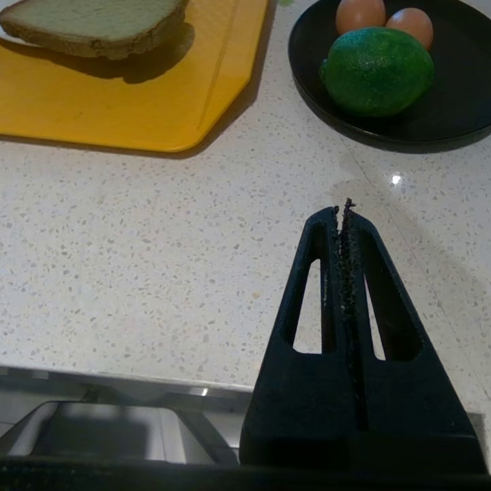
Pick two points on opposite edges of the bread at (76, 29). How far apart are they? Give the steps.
Real size ≈ 14.5 cm
Endpoints: (3, 29), (177, 29)
Size in the image = 177 − 3 = 174 px
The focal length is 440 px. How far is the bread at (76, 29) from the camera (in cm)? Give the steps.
Depth = focal length × real size ÷ size in the image = 440 × 14.5 ÷ 174 = 36.7 cm
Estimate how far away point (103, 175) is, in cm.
33.4
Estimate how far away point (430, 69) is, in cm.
32.7
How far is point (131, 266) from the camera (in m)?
0.300
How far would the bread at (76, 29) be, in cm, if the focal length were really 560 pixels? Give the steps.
Depth = focal length × real size ÷ size in the image = 560 × 14.5 ÷ 174 = 46.7 cm
